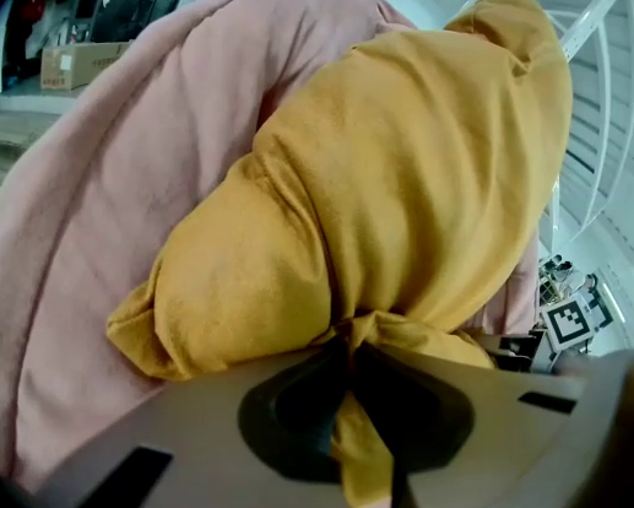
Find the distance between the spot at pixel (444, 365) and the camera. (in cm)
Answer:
6.0 centimeters
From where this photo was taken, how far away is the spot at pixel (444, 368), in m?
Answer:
0.057 meters
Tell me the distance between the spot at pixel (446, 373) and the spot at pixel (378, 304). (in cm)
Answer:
5.2 centimeters
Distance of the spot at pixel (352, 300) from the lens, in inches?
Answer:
3.9 inches
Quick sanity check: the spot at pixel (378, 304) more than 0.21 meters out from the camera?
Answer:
no
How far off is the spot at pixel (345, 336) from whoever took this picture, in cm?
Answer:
9.8 centimeters
